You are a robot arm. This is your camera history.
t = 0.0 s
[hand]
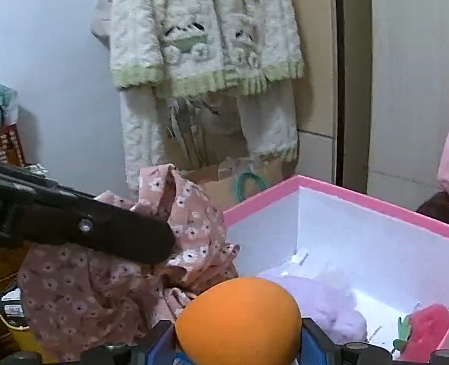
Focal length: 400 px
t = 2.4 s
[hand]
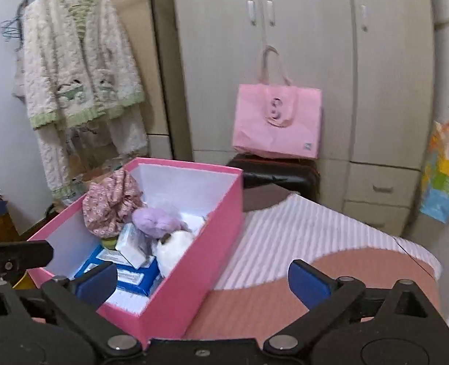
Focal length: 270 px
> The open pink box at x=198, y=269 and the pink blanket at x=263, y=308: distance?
My estimate is 4.1 in.
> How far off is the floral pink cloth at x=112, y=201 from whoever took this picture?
The floral pink cloth at x=112, y=201 sits about 14.7 in away.
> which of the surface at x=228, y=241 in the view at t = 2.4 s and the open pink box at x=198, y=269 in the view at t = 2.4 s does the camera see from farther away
The surface at x=228, y=241 in the view at t = 2.4 s is farther.
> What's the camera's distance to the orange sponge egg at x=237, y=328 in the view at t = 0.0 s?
Roughly 4.8 in.
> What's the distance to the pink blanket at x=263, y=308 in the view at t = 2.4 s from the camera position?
I'd say 12.7 in.
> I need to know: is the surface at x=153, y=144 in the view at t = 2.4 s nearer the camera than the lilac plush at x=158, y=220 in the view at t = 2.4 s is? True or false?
False
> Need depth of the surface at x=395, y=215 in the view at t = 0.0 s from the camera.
Maybe 13.3 in.
